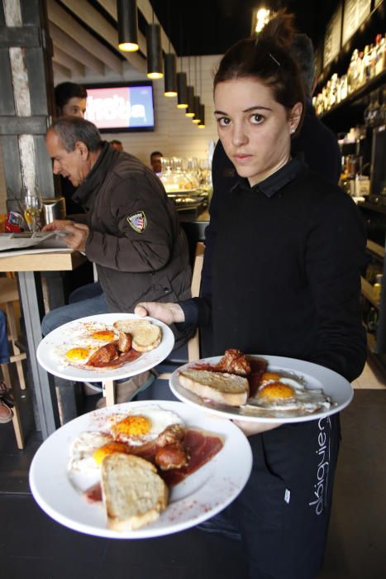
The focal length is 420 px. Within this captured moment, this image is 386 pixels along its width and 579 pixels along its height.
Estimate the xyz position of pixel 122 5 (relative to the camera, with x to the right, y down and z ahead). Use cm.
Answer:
(-60, -242, 358)

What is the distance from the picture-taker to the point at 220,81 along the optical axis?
113 centimetres

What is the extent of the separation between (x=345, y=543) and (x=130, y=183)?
79.0 inches

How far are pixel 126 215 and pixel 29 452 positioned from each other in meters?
1.56

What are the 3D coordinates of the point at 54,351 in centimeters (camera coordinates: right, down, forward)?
(-45, 20, 135)

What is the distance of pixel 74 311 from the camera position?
101 inches

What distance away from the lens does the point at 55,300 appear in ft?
9.23

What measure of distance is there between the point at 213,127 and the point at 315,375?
1113 centimetres

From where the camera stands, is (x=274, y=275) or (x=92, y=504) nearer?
(x=92, y=504)

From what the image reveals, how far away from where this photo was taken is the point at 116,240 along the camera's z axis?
2217mm

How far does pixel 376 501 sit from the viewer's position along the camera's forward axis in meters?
2.09

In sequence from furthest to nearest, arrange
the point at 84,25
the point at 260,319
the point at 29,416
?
the point at 84,25 → the point at 29,416 → the point at 260,319

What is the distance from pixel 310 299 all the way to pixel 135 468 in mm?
685

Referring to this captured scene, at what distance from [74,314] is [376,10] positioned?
3761 millimetres

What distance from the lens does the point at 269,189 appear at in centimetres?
119

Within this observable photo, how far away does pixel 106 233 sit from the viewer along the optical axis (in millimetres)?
2328

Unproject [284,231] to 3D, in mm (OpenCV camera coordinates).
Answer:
(251, -160, 1151)

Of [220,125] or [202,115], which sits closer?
[220,125]

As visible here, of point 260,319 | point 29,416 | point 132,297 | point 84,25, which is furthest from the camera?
point 84,25

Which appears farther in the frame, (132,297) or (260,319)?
(132,297)

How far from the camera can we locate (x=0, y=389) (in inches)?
98.8

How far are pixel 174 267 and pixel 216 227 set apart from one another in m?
0.92

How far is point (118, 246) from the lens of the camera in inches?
86.5
